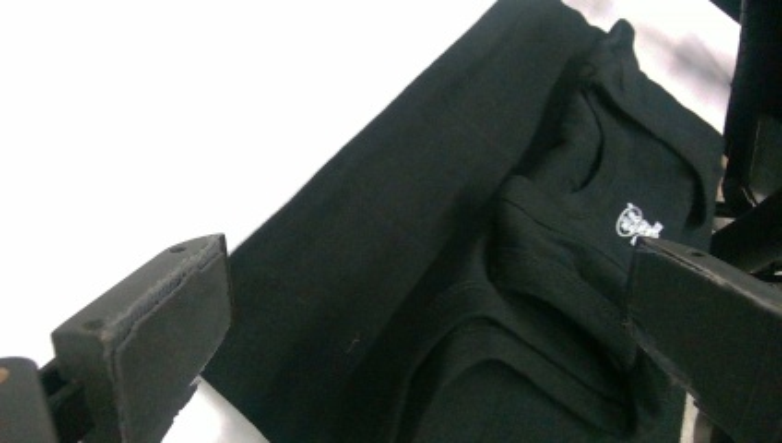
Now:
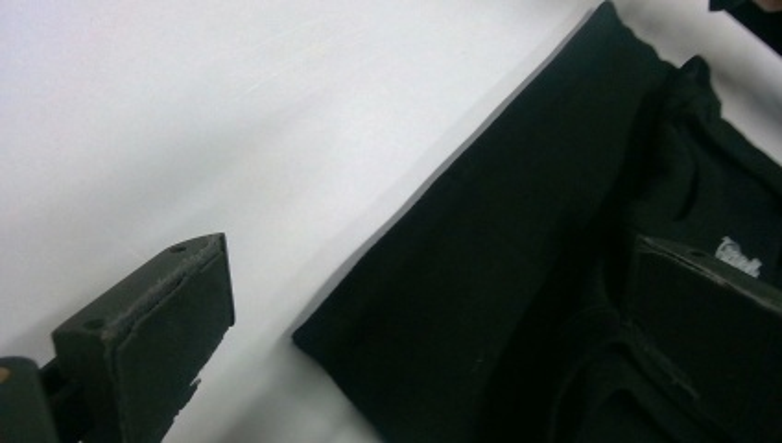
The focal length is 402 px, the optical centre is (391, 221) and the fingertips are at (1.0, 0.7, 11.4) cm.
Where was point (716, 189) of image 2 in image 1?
[620, 156]
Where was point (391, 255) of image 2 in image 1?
[266, 246]
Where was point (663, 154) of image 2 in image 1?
[566, 124]
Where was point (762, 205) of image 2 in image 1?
[668, 169]
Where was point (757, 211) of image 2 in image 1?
[662, 175]
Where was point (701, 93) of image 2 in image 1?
[611, 59]
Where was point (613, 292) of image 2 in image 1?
[490, 268]
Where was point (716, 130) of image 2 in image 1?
[627, 96]
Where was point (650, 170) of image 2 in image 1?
[553, 141]
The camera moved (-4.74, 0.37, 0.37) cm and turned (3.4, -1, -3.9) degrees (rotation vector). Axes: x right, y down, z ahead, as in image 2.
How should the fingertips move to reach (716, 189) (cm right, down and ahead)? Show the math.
In image 1: (620, 156)
Lens distortion: small
Corrected for the turn = (620, 156) rotated by (-3.4, 1, 3.9) degrees = (631, 196)
Parallax in x = 631 − 716 = -85 px
Pixels from centre = 631 − 391 = 240 px
Depth = (focal length × move right − pixels from centre × move ahead) ÷ parallax = (402 × (-4.74) − 240 × 0.37) ÷ (-85) = (-1905.48 − 88.8) ÷ (-85) = -1994.28 ÷ (-85) = 23.5 cm
Right of the camera ≈ 19.3 cm
Down from the camera ≈ -1.9 cm
Offset = (right, down, depth) − fingertips = (19.3, -1.9, 23.5) − (1.0, 0.7, 11.4) = (18.3, -2.6, 12.1) cm
Between the fingers? no
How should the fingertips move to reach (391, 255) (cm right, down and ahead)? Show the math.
In image 1: (266, 246)
Lens distortion: small
Corrected for the turn = (266, 246) rotated by (-3.4, 1, 3.9) degrees = (271, 262)
Parallax in x = 271 − 391 = -120 px
Pixels from centre = 271 − 391 = -120 px
Depth = (focal length × move right − pixels from centre × move ahead) ÷ parallax = (402 × (-4.74) − (-120) × 0.37) ÷ (-120) = (-1905.48 − (-44.4)) ÷ (-120) = -1861.08 ÷ (-120) = 15.5 cm
Right of the camera = (x − centre x) × depth ÷ focal length = (391 − 391) × 15.5 ÷ 402 = 0.0 cm
Down from the camera = (y − centre y) × depth ÷ focal length = (255 − 221) × 15.5 ÷ 402 = 1.3 cm
Offset = (right, down, depth) − fingertips = (0.0, 1.3, 15.5) − (1.0, 0.7, 11.4) = (-1.0, 0.6, 4.1) cm
Between the fingers? no
